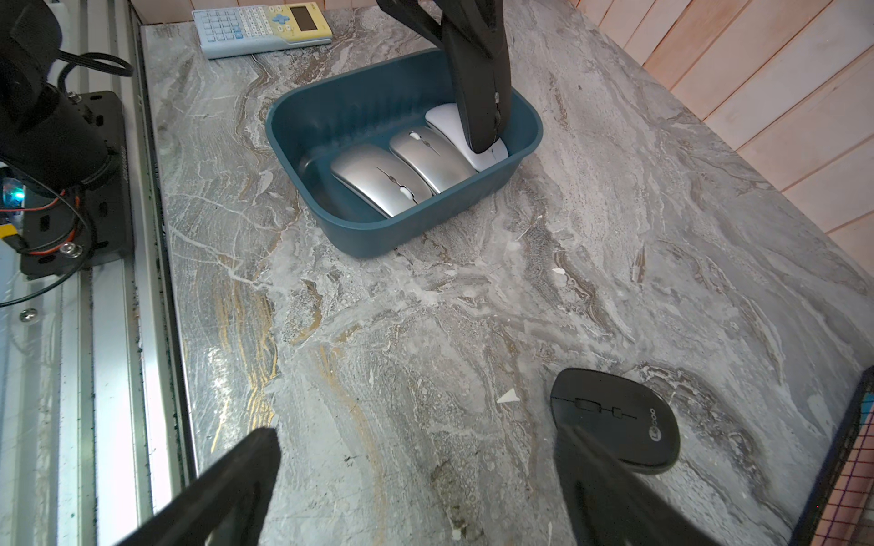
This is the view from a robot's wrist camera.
If a grasp were aimed at the exact centre of this view, on which side of the black mouse would the gripper close, right or left?
left
To close the horizontal gap between the black mouse and the gripper by moving only the black mouse, should it be shifted right or left?
left
